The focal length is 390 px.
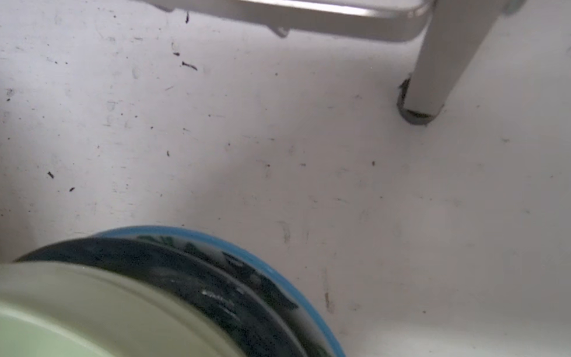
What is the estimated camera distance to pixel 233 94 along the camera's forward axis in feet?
0.546

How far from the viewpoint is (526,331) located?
0.139 meters

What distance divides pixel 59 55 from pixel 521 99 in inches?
7.43

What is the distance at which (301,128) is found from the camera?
160 millimetres

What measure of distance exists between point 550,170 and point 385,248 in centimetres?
6.4

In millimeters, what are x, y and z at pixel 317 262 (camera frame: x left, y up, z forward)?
(-13, -33, 156)

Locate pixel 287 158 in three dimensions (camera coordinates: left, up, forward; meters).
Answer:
(-0.001, 0.006, 0.161)

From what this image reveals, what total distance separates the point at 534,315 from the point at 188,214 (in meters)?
0.141

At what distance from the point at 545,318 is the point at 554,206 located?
39 mm

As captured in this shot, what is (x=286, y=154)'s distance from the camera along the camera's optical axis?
0.528 feet

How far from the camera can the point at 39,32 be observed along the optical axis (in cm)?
18.5

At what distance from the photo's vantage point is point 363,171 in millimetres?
154

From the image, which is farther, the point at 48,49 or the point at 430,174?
the point at 48,49

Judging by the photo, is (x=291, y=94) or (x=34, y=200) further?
(x=34, y=200)

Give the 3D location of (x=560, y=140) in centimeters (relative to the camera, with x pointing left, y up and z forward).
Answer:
(-9.9, 1.2, 14.2)

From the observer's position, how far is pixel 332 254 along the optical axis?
155mm

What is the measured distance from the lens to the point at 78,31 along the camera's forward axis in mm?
181

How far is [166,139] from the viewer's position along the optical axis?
17.1cm

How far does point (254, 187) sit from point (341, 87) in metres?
0.050

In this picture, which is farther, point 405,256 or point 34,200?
point 34,200
